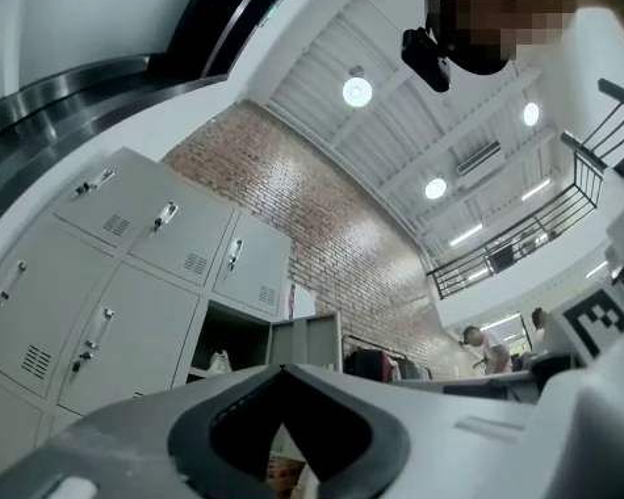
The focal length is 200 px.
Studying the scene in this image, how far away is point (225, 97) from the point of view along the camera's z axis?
1.968m

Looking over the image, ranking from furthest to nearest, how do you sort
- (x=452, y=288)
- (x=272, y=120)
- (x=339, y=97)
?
(x=452, y=288) > (x=339, y=97) > (x=272, y=120)

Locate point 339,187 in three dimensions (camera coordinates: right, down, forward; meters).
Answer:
(0.467, -1.022, 3.246)

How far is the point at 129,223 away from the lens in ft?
1.526

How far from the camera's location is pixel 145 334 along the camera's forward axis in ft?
1.207

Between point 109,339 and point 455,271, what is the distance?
5982mm

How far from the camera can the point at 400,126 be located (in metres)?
3.774

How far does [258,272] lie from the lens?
745mm

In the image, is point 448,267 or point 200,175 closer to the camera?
point 200,175

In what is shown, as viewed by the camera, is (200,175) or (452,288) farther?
(452,288)

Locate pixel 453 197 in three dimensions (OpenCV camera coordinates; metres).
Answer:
(3.703, -1.350, 4.740)

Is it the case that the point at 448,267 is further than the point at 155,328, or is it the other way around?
the point at 448,267

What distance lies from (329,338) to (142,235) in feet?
2.167

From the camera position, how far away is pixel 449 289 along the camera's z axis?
4495mm

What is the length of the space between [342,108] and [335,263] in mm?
3438

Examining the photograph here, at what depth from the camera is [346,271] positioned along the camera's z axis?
199.9 centimetres

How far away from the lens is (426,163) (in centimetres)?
423.4

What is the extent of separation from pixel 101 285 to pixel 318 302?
4.391 ft

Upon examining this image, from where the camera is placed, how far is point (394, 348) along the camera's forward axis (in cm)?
194.9

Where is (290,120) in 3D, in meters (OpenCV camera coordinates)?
(-0.324, -2.518, 3.496)

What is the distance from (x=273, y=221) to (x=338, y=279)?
784 millimetres

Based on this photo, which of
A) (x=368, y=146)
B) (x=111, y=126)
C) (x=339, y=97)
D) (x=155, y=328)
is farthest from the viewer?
(x=368, y=146)

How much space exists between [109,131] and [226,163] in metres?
1.194
